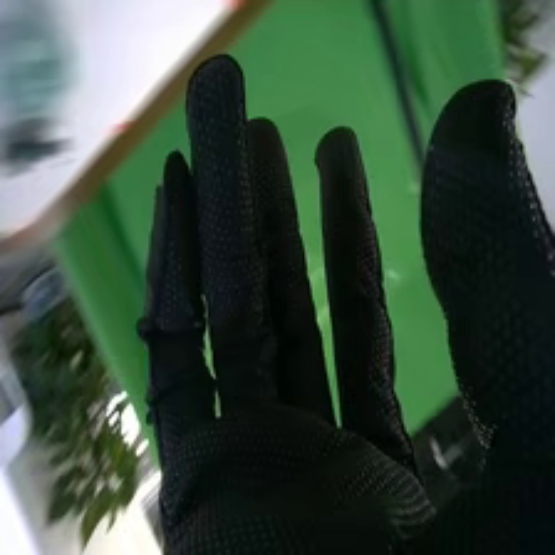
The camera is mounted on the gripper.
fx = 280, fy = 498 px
What distance is the spot at pixel (70, 457) from the camera at, in meters?
=> 2.40 m
the depth at the spot at pixel (137, 476), in meters?
=> 2.70 m
Along the viewing direction, how far away is the spot at pixel (395, 313), in meters?
=> 1.36 m
Which of the spot at pixel (164, 23) and the spot at pixel (122, 231) is at the front, depth-wise?
=> the spot at pixel (164, 23)
How far is the spot at pixel (313, 221) from me, looking through this camera, in meters?
=> 1.28 m
Camera distance of the spot at pixel (447, 38), in meters?
=> 1.23 m
How far apart, point to point, are the spot at pixel (447, 38) and the spot at pixel (313, 221), in meters?
=> 0.74 m
